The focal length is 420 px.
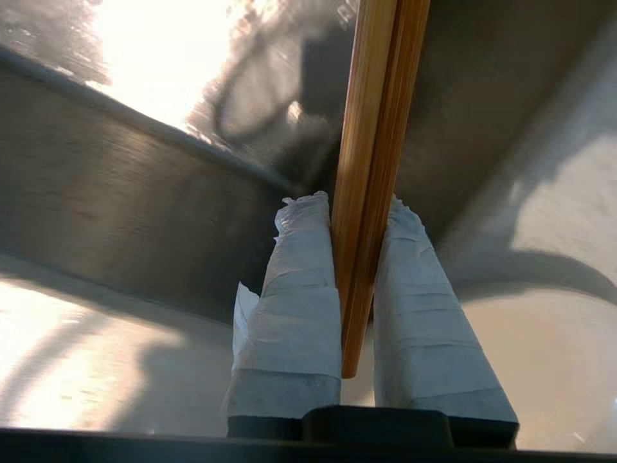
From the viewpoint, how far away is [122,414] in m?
0.225

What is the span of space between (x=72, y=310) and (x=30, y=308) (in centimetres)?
1.8

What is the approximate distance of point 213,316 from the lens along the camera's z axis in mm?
221

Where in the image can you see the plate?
[571,372]

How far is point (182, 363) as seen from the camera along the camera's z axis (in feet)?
0.705

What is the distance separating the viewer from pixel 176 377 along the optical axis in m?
0.219

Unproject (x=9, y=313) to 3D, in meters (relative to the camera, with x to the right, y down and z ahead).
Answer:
(-0.138, 0.038, 0.189)

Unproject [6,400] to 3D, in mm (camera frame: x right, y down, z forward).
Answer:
(-156, 87, 211)

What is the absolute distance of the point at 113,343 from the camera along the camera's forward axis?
20.3cm

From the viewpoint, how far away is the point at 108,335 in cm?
20.1

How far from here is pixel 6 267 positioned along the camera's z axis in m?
0.183

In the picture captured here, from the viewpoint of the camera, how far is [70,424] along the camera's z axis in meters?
0.225
